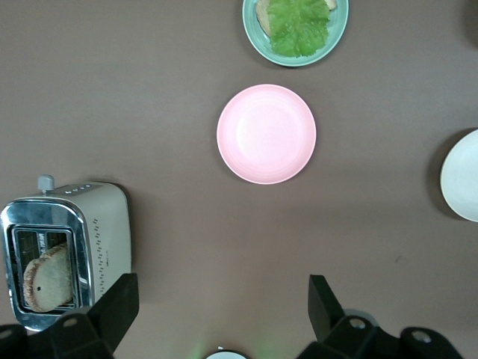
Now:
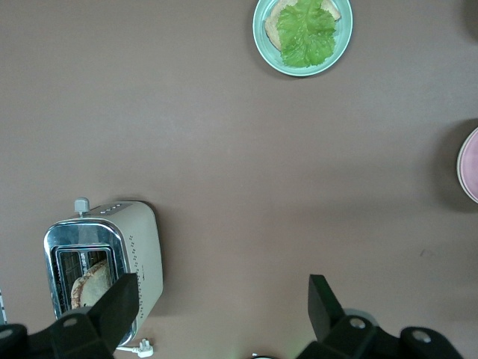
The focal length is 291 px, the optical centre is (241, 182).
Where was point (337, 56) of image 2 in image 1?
[329, 48]
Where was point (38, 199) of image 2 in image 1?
[4, 172]
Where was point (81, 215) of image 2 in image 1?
[45, 194]
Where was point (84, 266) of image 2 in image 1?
[43, 247]
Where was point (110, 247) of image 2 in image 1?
[70, 230]
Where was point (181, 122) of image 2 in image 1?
[161, 104]
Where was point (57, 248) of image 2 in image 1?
[14, 226]
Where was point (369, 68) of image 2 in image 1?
[361, 64]
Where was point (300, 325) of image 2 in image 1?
[268, 323]
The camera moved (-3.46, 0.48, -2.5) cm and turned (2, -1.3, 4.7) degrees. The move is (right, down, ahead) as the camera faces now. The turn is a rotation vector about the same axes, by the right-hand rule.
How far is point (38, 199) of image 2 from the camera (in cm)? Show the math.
Same point in image 1: (4, 172)
Lens distortion: small
With the camera's turn undone = (4, 172) rotated by (-2, 1.3, -4.7) degrees = (15, 201)
Parallax in x = 15 - 38 = -23 px
Pixels from centre = 15 - 241 = -226 px
Depth = (focal length * move right - pixels from centre * move ahead) / parallax = (291 * (-3.46) - (-226) * (-2.5)) / (-23) = (-1006.86 - 565) / (-23) = -1571.86 / (-23) = 68.3 cm
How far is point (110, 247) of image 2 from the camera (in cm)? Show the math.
Same point in image 1: (70, 230)
Lens distortion: small
With the camera's turn undone = (70, 230) rotated by (-2, 1.3, -4.7) degrees = (82, 253)
Parallax in x = 82 - 110 = -28 px
Pixels from centre = 82 - 241 = -159 px
Depth = (focal length * move right - pixels from centre * move ahead) / parallax = (291 * (-3.46) - (-159) * (-2.5)) / (-28) = (-1006.86 - 397.5) / (-28) = -1404.36 / (-28) = 50.2 cm
